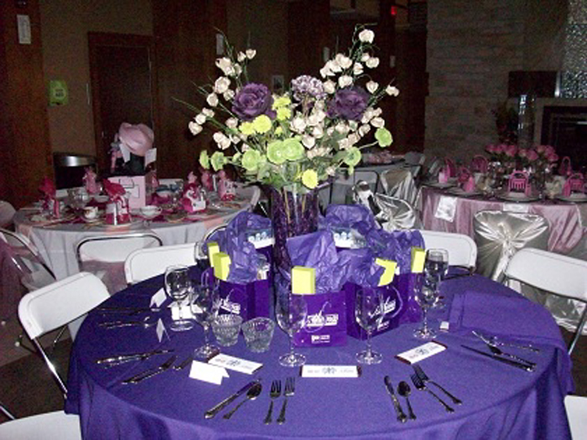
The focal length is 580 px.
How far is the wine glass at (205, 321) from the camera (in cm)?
157.8
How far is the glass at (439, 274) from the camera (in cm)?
194.3
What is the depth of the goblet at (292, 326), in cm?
151.8
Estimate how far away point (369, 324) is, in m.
1.48
